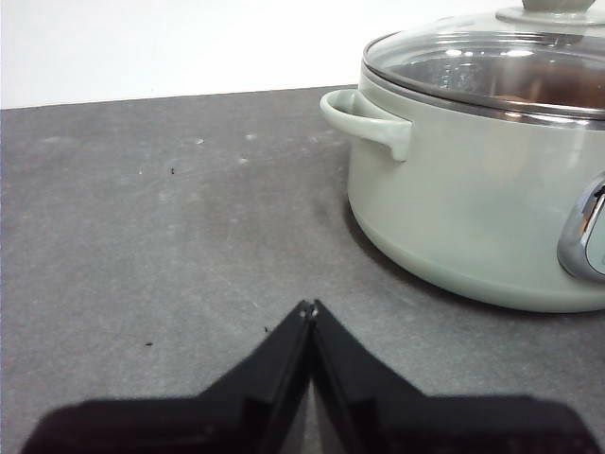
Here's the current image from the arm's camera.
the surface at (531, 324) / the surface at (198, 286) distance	22.7 cm
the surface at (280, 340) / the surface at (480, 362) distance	19.3 cm
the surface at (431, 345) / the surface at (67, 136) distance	52.2 cm
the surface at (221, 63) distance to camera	69.8 cm
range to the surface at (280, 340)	10.2 cm
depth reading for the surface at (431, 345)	26.5 cm
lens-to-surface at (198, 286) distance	31.3 cm
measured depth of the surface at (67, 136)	55.8 cm
